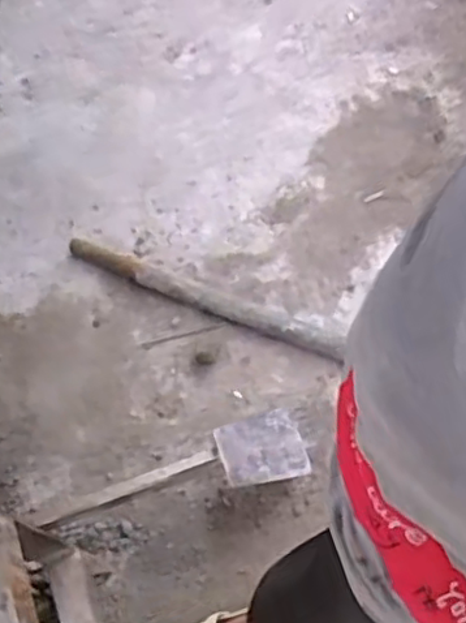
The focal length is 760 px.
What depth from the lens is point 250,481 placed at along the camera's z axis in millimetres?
1255

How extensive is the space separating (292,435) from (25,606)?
2.027ft

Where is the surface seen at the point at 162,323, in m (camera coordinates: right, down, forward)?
(-0.132, 0.031, 1.477)

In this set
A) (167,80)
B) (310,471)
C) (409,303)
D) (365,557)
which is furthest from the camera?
(167,80)

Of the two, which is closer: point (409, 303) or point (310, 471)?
point (409, 303)

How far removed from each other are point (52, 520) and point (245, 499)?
334mm

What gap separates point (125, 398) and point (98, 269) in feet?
0.891

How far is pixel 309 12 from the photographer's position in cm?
176.1

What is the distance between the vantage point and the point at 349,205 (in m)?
1.568

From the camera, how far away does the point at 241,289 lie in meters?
1.503

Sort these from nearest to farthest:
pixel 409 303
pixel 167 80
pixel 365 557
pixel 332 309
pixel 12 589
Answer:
pixel 409 303 < pixel 365 557 < pixel 12 589 < pixel 332 309 < pixel 167 80

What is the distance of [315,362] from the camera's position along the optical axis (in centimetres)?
141.9

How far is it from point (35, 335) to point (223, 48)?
29.10 inches

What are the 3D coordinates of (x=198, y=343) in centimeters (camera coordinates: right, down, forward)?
(-6.3, 6.6, 145.8)

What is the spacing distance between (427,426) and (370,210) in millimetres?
1244

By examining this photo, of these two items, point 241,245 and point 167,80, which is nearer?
point 241,245

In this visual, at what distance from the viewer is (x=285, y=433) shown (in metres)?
1.303

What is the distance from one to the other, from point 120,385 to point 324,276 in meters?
0.439

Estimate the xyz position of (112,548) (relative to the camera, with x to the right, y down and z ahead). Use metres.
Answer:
(-0.212, 0.414, 1.298)

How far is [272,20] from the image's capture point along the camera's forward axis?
177.2 centimetres

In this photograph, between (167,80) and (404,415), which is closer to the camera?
(404,415)

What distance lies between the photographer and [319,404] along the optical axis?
1.373m

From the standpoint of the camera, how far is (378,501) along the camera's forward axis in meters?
0.460
